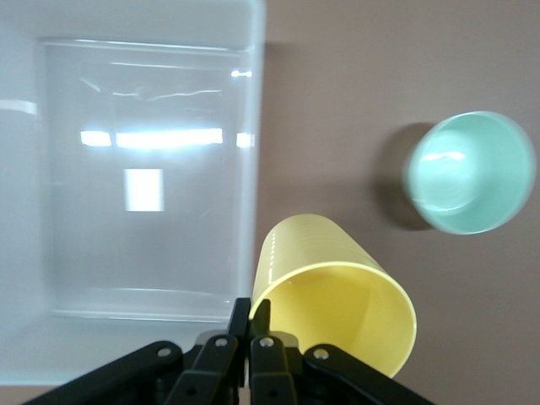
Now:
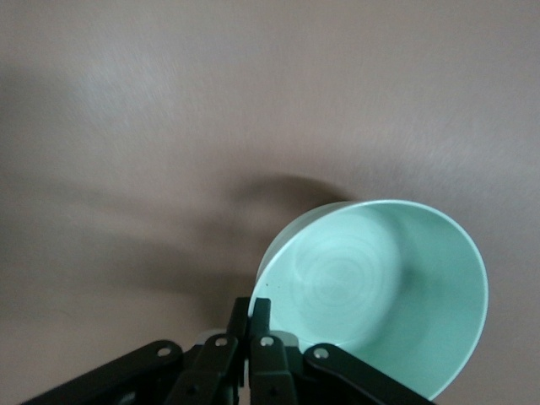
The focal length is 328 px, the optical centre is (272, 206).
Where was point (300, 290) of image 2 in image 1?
[430, 186]
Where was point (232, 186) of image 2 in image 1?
[382, 139]
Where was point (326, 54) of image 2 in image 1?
[416, 61]
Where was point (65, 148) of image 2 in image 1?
[297, 138]
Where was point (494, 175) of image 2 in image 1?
[522, 101]
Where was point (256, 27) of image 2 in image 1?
[380, 57]
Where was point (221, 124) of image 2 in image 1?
[371, 108]
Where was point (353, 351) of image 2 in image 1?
[467, 215]
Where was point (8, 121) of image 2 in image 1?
[270, 131]
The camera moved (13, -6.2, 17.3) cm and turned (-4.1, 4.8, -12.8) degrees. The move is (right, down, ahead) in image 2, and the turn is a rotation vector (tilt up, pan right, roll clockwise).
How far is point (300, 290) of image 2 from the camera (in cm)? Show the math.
Same point in image 1: (430, 186)
Lens distortion: small
Corrected for the turn = (430, 186) rotated by (4.1, -4.8, 12.8) degrees = (401, 195)
Shift in x = 401 - 300 = 101 px
Pixels from centre = 401 - 272 = 129 px
Depth = (focal length * move right - pixels from centre * move ahead) / shift = (328 * 13 - 129 * 17.3) / 101 = (4264 - 2231.7) / 101 = 2032.3 / 101 = 20.1 cm
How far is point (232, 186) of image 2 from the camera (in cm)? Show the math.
Same point in image 1: (382, 139)
Lens distortion: small
Corrected for the turn = (382, 139) rotated by (4.1, -4.8, 12.8) degrees = (368, 139)
Shift in x = 368 - 232 = 136 px
Pixels from centre = 368 - 272 = 96 px
Depth = (focal length * move right - pixels from centre * move ahead) / shift = (328 * 13 - 96 * 17.3) / 136 = (4264 - 1660.8) / 136 = 2603.2 / 136 = 19.1 cm
